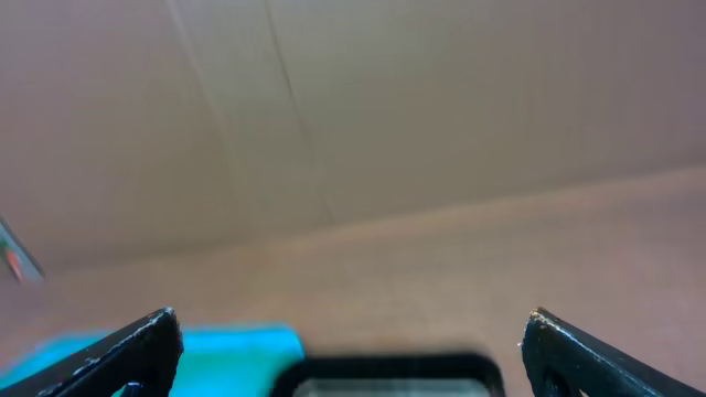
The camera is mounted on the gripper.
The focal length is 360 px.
Is the surface at 444,71 less than 200 millimeters out from the lens? True or false?
=> false
the surface at 656,78 vs the surface at 579,303, which is further away
=> the surface at 656,78
Need to know the nearer one: the surface at 236,96 or the surface at 192,207.
=> the surface at 236,96
